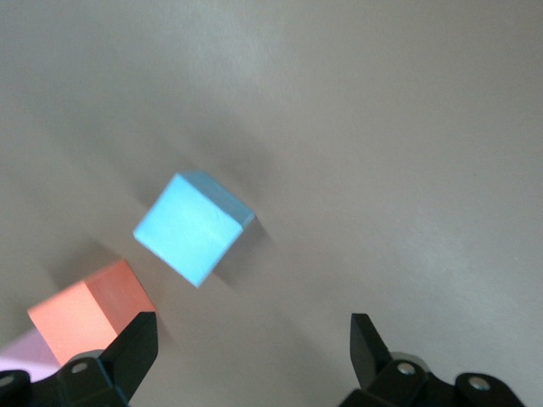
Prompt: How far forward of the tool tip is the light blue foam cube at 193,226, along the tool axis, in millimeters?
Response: 80 millimeters

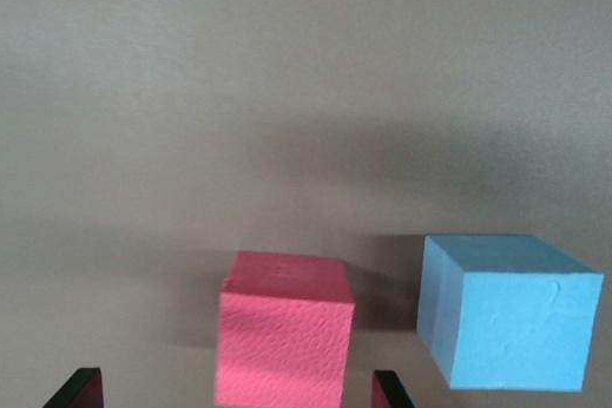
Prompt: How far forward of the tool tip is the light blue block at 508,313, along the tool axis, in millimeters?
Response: 43 millimeters

